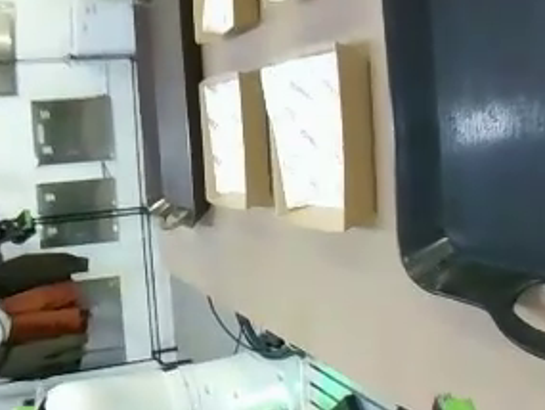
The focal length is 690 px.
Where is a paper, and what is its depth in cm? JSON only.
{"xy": [297, 87], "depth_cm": 58.8}
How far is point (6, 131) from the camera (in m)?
3.797
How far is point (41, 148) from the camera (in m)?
3.869
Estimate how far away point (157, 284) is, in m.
4.189
